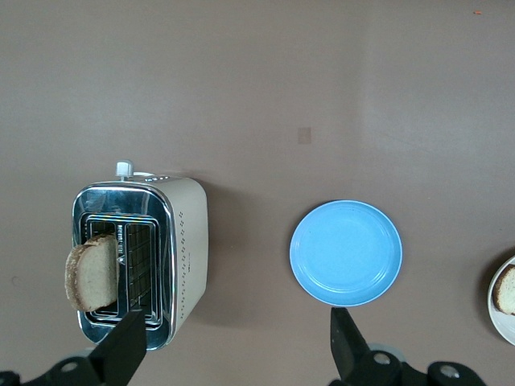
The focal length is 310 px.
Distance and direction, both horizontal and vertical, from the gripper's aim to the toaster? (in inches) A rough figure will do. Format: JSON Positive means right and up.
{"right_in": -5, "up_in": 1}

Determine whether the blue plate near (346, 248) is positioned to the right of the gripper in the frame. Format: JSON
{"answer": true}

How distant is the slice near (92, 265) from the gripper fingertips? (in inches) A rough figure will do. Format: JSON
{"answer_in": 13}

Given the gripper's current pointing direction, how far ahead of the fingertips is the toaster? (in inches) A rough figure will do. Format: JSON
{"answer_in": 10}

